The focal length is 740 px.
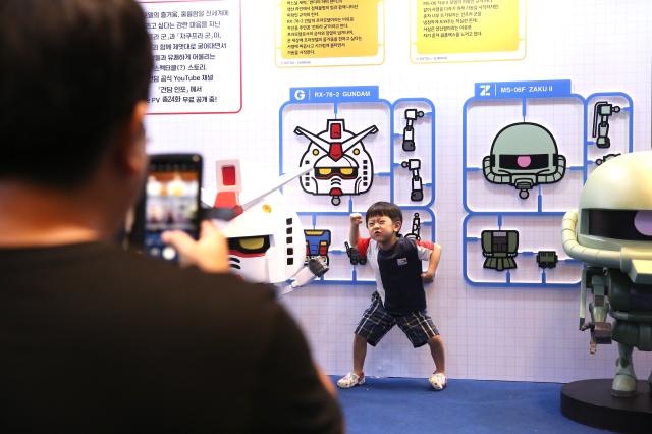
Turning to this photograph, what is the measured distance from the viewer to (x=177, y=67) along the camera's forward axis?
4.50 m

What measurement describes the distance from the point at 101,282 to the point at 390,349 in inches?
152

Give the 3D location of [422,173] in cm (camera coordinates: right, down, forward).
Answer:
(56, -25, 427)

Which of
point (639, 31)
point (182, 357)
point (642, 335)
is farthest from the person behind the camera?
point (639, 31)

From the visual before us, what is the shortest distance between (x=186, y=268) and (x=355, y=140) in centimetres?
370

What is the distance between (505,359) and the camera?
426 cm

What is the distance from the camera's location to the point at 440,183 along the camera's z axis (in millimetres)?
4270

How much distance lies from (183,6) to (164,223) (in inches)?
146

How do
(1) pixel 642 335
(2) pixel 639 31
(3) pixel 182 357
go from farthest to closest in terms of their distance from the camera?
(2) pixel 639 31 → (1) pixel 642 335 → (3) pixel 182 357

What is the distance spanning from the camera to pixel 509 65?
417cm

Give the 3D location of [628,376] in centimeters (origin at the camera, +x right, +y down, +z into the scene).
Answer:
(147, 77, 358)

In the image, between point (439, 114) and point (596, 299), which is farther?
point (439, 114)

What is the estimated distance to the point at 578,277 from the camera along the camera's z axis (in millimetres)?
4141

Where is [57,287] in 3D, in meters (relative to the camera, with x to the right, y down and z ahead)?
(-0.22, 0.06, 0.60)

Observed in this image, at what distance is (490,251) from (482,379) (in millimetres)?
754

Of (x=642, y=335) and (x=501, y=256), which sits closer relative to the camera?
(x=642, y=335)

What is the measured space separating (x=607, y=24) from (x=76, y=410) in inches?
161

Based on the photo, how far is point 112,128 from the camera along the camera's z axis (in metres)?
0.63

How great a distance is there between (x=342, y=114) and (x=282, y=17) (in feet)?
2.25

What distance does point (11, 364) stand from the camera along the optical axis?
59 cm

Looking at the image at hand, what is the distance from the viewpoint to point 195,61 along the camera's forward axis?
4.47m

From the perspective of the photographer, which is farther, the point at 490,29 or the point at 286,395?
the point at 490,29

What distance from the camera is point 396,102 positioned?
4262 mm
